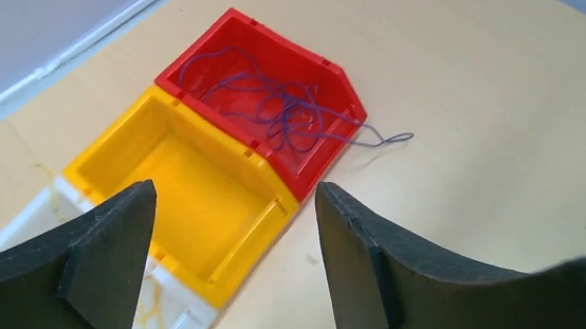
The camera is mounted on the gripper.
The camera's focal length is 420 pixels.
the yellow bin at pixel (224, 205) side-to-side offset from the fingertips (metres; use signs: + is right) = -0.020
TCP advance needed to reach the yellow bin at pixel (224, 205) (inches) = 5.3
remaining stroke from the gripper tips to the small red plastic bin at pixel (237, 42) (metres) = 0.292
